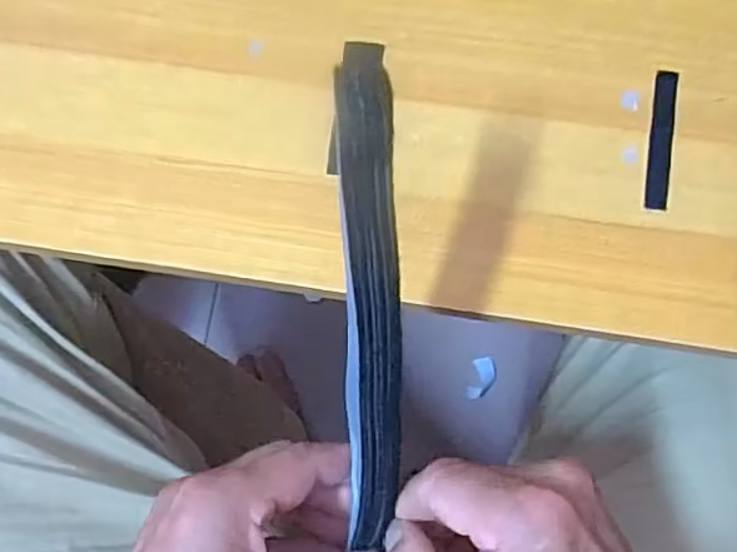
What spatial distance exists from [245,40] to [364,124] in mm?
159

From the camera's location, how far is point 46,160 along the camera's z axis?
13.24 inches

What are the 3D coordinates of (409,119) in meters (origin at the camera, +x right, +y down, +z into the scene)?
(0.020, -0.074, 0.341)

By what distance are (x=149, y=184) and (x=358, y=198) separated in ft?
0.50

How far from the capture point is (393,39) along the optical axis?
352 millimetres

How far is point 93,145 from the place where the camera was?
0.34 m

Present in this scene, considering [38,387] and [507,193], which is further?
[38,387]

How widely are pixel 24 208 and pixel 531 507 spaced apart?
0.25m

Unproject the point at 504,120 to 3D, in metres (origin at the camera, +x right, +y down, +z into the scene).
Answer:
(0.065, -0.074, 0.344)

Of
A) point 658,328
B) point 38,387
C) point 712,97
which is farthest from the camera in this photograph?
point 38,387

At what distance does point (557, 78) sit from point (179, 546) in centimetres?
26.7

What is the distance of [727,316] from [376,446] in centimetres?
17.0

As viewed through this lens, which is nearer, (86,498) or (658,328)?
(658,328)

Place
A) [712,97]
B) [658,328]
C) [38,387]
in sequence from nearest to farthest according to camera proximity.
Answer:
[658,328], [712,97], [38,387]

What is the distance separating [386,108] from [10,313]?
274 millimetres

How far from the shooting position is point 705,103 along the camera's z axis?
34.3cm

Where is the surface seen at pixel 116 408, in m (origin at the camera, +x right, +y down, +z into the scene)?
(-0.144, 0.076, 0.409)

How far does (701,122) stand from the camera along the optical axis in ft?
1.12

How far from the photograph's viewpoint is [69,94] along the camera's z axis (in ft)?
1.13

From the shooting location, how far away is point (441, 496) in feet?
0.85

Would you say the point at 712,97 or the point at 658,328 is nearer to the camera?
the point at 658,328

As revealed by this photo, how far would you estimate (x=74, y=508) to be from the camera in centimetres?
36.7

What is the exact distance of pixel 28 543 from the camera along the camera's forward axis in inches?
13.89
